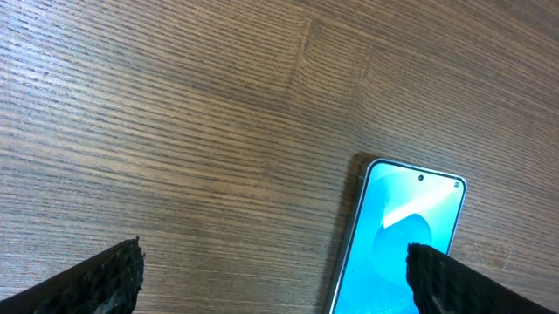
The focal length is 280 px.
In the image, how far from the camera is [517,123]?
0.187m

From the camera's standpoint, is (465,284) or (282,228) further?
(282,228)

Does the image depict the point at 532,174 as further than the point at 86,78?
Yes

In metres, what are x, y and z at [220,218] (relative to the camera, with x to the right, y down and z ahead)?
(-0.029, 0.030, 0.140)

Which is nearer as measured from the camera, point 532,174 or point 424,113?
point 424,113

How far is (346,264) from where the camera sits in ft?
0.508

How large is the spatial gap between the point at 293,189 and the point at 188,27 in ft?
0.300

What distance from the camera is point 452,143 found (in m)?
0.174

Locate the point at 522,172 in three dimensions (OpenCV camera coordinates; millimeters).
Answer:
(168, 10, 194)

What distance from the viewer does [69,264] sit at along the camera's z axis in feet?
0.405

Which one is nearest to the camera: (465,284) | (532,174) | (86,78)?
(465,284)

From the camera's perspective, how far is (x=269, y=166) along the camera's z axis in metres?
0.143

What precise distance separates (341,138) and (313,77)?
0.117ft

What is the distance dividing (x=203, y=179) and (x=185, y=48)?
60mm

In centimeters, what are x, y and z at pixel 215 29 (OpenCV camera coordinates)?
(-2.9, -5.9, 12.8)

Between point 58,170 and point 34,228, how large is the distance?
0.027 metres

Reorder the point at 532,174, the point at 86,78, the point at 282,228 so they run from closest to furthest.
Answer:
the point at 86,78 → the point at 282,228 → the point at 532,174

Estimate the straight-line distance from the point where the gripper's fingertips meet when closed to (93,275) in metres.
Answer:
0.052

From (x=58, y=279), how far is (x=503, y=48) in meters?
0.242

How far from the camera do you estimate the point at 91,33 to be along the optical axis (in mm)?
115

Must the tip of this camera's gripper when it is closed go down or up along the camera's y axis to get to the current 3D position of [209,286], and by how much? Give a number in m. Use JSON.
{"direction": "down", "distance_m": 0.031}

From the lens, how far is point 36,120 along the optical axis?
0.373 ft

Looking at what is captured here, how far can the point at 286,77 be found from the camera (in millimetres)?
140

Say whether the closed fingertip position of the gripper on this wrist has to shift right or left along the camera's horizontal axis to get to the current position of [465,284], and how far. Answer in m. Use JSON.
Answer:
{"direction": "right", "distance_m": 0.048}

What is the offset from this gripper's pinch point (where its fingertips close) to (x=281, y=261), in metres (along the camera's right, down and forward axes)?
(0.002, 0.022, 0.056)

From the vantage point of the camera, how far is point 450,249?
0.184 m

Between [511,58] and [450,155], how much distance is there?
7.5cm
